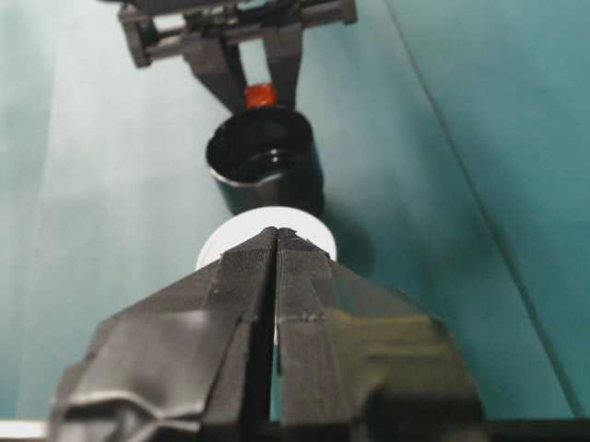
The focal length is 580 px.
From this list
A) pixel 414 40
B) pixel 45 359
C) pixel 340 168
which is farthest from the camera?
pixel 414 40

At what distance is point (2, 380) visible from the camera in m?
0.386

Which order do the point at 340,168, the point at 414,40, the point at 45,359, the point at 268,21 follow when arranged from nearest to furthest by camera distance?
the point at 268,21
the point at 45,359
the point at 340,168
the point at 414,40

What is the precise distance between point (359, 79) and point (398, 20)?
0.091 m

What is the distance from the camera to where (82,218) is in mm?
462

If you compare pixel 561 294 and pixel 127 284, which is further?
pixel 127 284

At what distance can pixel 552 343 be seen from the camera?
13.66 inches

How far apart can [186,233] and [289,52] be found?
15.8 cm

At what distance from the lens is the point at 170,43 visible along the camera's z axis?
13.94 inches

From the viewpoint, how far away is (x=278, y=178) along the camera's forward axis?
347 mm

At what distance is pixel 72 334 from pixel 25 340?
0.035 m

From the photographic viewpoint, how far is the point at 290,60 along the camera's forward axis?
36.3cm

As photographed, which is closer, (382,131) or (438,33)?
(382,131)

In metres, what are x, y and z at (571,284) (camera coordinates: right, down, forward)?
(0.170, 0.024, 0.367)

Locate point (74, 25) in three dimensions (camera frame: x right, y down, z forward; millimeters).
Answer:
(-257, -247, 632)

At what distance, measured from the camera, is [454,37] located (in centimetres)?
52.4

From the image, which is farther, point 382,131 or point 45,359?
point 382,131

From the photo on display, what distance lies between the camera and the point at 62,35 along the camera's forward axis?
0.624 meters

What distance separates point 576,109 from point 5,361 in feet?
1.530

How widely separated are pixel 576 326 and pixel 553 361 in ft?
0.095

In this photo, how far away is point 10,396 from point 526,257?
35.5 cm

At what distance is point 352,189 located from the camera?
0.439 m

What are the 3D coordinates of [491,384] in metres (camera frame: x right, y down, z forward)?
(0.109, 0.080, 0.337)
